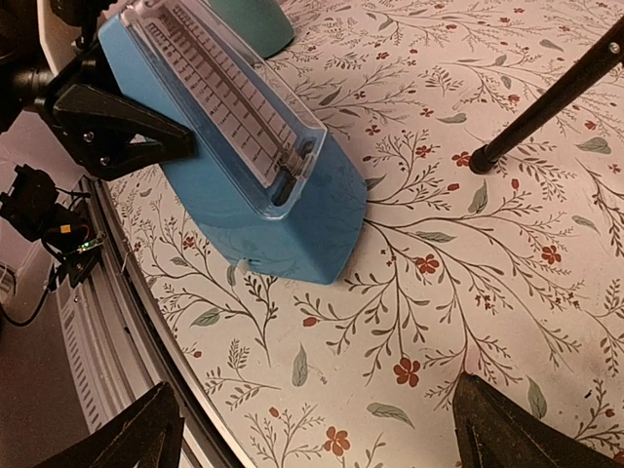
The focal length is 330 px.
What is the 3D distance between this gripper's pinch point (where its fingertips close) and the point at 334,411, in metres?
0.118

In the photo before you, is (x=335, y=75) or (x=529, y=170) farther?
(x=335, y=75)

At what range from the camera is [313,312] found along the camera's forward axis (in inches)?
9.21

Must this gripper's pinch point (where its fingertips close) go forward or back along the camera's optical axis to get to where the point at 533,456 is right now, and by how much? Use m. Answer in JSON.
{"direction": "back", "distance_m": 0.042}

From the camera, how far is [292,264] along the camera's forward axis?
0.216 m

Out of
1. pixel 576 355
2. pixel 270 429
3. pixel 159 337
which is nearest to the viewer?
pixel 576 355

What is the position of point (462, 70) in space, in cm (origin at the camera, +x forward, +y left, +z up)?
(29.7, -15.7, 16.9)

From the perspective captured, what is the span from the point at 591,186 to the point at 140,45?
30.0cm

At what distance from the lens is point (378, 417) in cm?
17.9

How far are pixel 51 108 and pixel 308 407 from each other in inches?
9.52

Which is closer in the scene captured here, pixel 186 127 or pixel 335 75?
pixel 186 127

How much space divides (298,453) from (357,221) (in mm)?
167

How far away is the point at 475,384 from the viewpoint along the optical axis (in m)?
0.084

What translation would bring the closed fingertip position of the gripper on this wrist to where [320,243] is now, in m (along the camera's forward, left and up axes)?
(0.112, -0.003, 0.045)

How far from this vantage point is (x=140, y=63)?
12.5 centimetres

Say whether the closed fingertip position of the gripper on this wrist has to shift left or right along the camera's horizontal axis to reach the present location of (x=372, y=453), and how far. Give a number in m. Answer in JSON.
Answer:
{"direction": "right", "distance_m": 0.035}

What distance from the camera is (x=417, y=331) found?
0.198m

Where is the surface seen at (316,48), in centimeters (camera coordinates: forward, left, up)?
(43.4, -0.4, 26.7)

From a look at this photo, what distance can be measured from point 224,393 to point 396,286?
151mm

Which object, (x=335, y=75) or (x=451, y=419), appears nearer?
(x=451, y=419)

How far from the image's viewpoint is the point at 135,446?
65 millimetres

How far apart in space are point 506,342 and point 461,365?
0.102 ft

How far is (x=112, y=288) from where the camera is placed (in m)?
0.348

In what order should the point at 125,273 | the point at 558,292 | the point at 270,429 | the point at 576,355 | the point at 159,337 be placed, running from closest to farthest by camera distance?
the point at 576,355, the point at 558,292, the point at 270,429, the point at 159,337, the point at 125,273

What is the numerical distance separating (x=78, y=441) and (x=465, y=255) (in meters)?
0.427

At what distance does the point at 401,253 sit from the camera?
23.0 centimetres

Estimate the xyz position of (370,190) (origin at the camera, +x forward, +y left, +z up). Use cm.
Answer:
(26.8, -4.7, 3.4)
